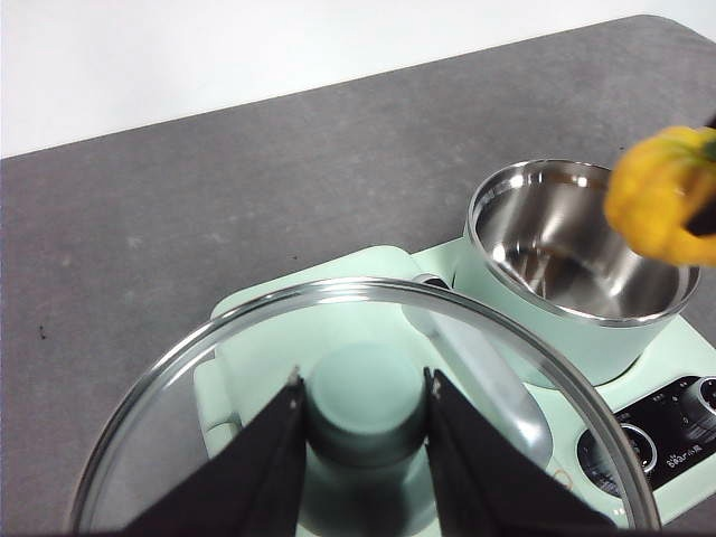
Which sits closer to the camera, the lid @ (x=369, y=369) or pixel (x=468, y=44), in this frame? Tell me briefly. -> Checking the lid @ (x=369, y=369) against pixel (x=468, y=44), the one with less depth is the lid @ (x=369, y=369).
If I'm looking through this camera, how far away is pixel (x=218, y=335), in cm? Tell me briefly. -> From the lens, pixel (x=218, y=335) is about 18.1 cm away.
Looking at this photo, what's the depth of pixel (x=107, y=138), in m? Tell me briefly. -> Seen from the camera, pixel (x=107, y=138) lies at a depth of 0.631 m.
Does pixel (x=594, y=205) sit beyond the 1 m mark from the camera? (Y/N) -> N
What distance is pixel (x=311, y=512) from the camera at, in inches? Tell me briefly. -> Relative to the camera, pixel (x=311, y=512) sits at a depth of 4.6 in.
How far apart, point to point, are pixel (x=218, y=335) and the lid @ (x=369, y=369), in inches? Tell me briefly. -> The direct distance between pixel (x=218, y=335) and the lid @ (x=369, y=369) works out to 3.3 in.
